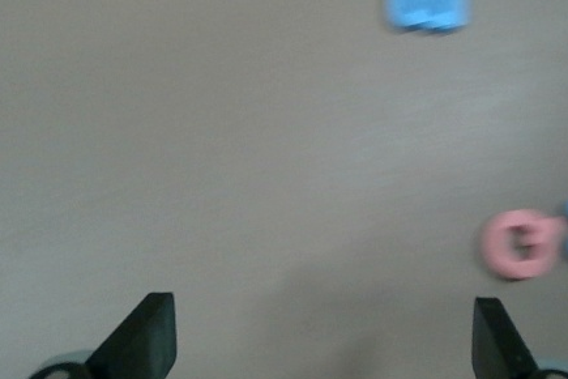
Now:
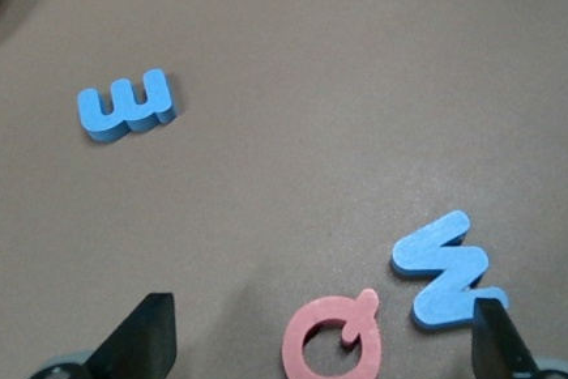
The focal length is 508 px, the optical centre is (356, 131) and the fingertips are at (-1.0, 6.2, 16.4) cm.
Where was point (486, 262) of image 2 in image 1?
out of view
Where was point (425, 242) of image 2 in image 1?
out of view
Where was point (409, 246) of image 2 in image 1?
out of view
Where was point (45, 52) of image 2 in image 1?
out of view
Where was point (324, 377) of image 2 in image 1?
[505, 258]
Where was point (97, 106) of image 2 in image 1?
[403, 2]
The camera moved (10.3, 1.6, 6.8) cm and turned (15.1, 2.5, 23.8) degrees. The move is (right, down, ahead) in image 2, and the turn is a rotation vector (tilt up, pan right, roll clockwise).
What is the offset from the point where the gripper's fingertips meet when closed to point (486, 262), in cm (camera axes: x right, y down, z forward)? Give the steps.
Match in image 1: out of view, so can't triangulate
Depth ≈ 17.4 cm
Right of the camera = (x - centre x) × depth / focal length = (486 - 356) × 17.4 / 508 = 4.5 cm
Down from the camera = (y - centre y) × depth / focal length = (262 - 131) × 17.4 / 508 = 4.5 cm
From the fingertips = (right, down, depth) - fingertips = (4.5, 4.5, 17.4) - (-1.0, 6.2, 16.4) = (5.5, -1.7, 1.0) cm
Between the fingers? no
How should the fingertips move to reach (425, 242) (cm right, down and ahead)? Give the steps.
Match in image 1: out of view, so can't triangulate
Depth ≈ 17.8 cm
Right of the camera = (x - centre x) × depth / focal length = (425 - 356) × 17.8 / 508 = 2.4 cm
Down from the camera = (y - centre y) × depth / focal length = (242 - 131) × 17.8 / 508 = 3.9 cm
From the fingertips = (right, down, depth) - fingertips = (2.4, 3.9, 17.8) - (-1.0, 6.2, 16.4) = (3.4, -2.3, 1.4) cm
Between the fingers? no
